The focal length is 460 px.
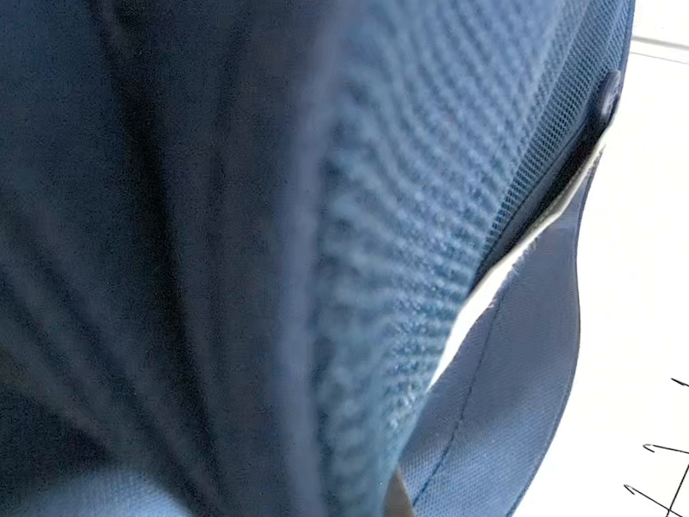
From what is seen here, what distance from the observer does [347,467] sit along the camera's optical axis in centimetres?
6.7

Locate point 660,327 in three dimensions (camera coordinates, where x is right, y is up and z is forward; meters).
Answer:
(0.450, -0.090, 0.664)

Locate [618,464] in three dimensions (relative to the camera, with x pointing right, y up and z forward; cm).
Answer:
(39.6, -27.6, 68.0)

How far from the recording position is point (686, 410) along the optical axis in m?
0.65

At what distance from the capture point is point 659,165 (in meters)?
0.67

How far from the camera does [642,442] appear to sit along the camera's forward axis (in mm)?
668

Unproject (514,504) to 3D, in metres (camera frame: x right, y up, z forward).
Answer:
(0.060, -0.080, 0.166)

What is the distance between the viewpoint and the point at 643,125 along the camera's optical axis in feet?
2.22

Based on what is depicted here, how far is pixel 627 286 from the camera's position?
2.241 ft

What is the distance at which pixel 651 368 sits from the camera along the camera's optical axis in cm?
66.8

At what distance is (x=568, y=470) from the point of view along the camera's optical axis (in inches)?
27.95

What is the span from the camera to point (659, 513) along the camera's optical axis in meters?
0.66
